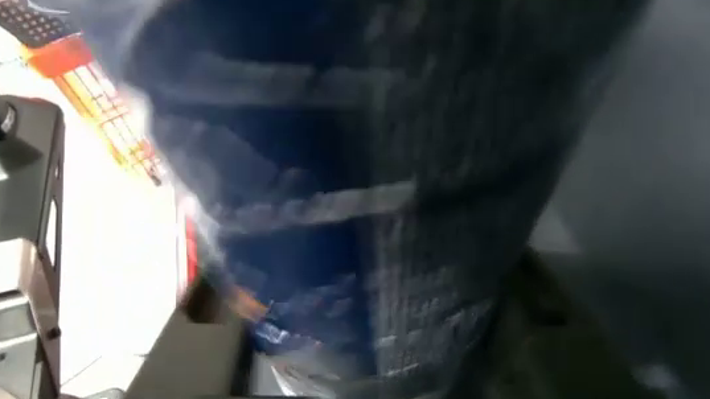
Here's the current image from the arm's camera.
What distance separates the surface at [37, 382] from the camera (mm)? 302 mm
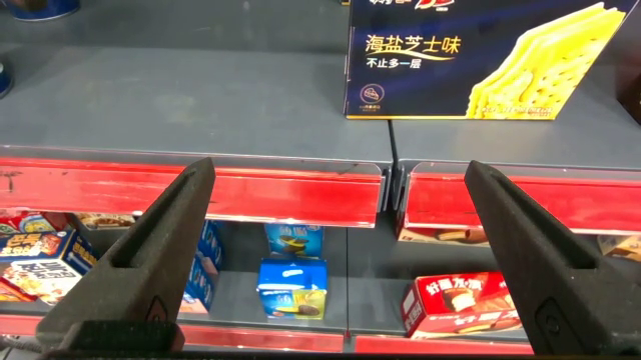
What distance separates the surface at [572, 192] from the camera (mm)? 215 mm
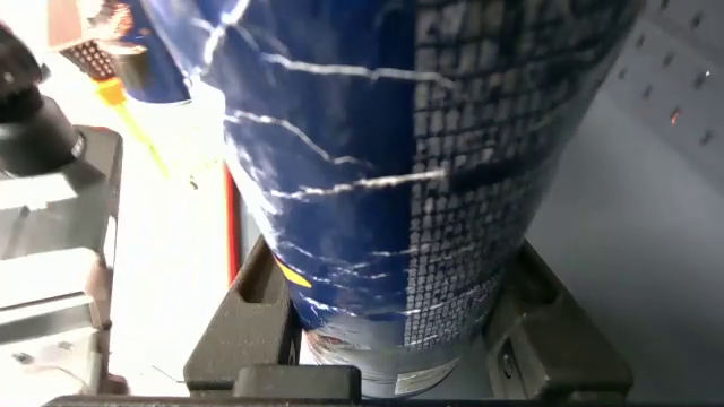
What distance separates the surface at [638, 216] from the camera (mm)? 230 mm
